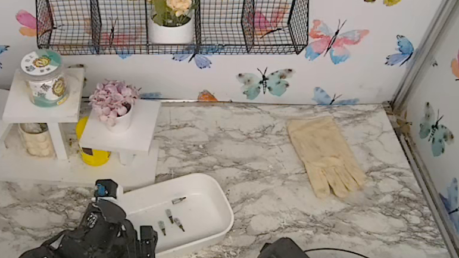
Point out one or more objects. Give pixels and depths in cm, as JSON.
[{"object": "beige work glove", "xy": [319, 141], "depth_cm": 115.4}, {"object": "yellow round object", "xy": [94, 158], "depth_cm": 105.6}, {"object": "white stepped display shelf", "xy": [30, 145], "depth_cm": 107.1}, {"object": "green lidded jar", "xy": [46, 87], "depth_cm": 86.6}, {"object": "pink flower pot", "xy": [113, 100], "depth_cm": 88.3}, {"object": "beige jar under shelf", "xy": [36, 136], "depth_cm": 104.9}]
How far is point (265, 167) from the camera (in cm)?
110.1
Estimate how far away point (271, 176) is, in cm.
108.9
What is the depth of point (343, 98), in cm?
123.7
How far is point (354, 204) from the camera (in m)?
1.037
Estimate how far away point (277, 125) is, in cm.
119.1
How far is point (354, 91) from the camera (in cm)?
123.1
